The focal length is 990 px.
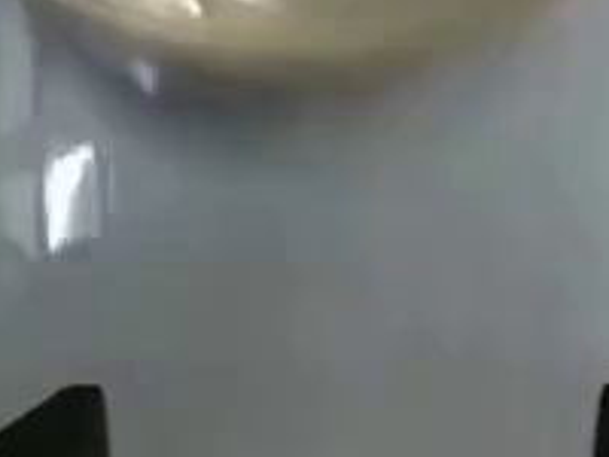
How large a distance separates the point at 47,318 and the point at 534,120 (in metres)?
0.078

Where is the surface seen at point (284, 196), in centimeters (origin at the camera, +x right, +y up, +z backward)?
(-0.3, 0.5, -14.7)

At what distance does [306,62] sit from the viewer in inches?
4.40

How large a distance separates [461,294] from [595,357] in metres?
0.023

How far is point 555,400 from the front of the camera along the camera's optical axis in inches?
5.90

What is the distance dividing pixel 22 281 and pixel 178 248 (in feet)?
0.075

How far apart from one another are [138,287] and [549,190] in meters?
0.063

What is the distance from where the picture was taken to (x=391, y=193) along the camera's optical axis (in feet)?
0.488

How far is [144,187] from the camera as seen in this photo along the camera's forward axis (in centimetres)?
14.5

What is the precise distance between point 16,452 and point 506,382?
3.33 inches

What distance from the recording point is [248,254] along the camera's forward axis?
0.146m

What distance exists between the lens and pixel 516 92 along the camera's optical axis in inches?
5.96

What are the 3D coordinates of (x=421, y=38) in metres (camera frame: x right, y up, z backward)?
(0.013, 0.021, -0.113)

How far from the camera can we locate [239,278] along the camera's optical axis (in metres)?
0.146

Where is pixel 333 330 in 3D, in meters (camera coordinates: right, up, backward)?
(0.004, -0.015, -0.147)

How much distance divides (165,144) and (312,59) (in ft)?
0.132

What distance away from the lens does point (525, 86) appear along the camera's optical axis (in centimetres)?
15.2

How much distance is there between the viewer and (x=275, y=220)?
0.147m
